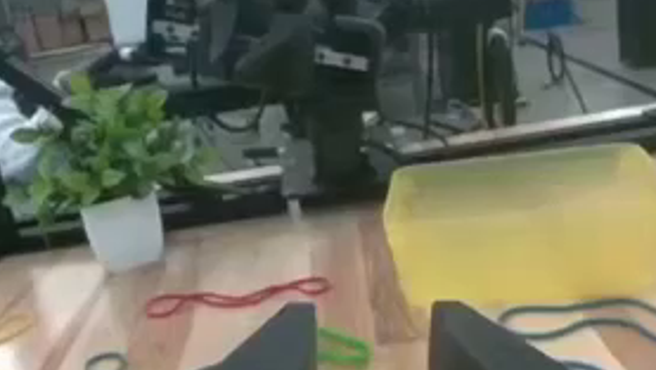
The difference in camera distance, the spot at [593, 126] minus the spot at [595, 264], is 314 millimeters.
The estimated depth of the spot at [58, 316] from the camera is 611 millimeters.
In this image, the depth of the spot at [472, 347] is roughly 89 millimeters.
